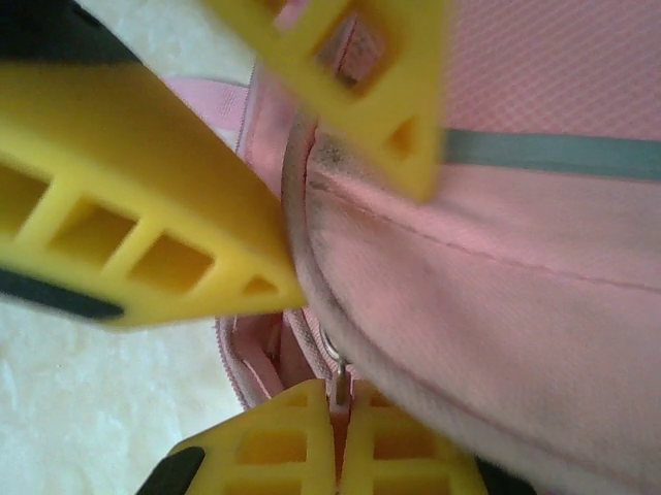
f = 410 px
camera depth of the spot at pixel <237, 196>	2.7 inches.
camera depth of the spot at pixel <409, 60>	2.0 inches.
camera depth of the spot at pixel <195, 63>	8.7 inches.
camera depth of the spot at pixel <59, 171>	1.9 inches.
